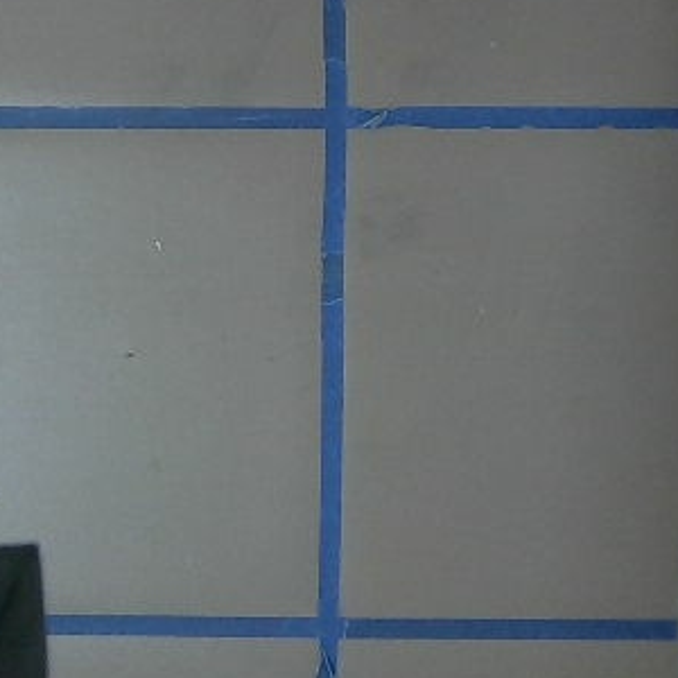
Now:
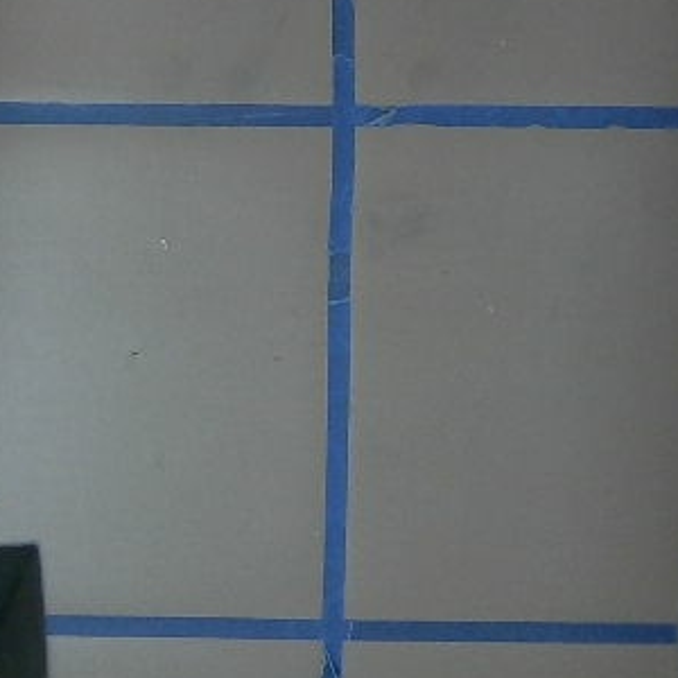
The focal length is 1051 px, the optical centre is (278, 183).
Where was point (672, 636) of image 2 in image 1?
[672, 633]
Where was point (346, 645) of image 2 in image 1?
[342, 643]
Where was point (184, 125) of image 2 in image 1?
[177, 128]
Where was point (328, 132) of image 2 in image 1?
[321, 134]
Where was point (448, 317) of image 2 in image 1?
[441, 317]
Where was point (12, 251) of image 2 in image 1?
[8, 254]
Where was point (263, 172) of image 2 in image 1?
[256, 175]
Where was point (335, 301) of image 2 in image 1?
[328, 302]
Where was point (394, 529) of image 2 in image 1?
[388, 528]
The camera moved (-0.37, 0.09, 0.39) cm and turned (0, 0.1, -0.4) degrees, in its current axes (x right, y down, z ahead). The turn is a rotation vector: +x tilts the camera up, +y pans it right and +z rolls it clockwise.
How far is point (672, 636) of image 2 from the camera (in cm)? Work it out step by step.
Match in image 1: (672, 633)
Lens distortion: small
With the camera's turn undone = (672, 633) rotated by (0, -0.1, 0.4) degrees = (667, 635)
Shift in x = 667 - 672 = -5 px, too small to triangulate
Depth by eye: about 49.0 cm
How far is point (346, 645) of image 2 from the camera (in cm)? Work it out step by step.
Match in image 1: (342, 643)
Lens distortion: small
With the camera's turn undone = (342, 643) rotated by (0, -0.1, 0.4) degrees = (337, 643)
Shift in x = 337 - 346 = -9 px, too small to triangulate
Depth by eye: about 49.2 cm
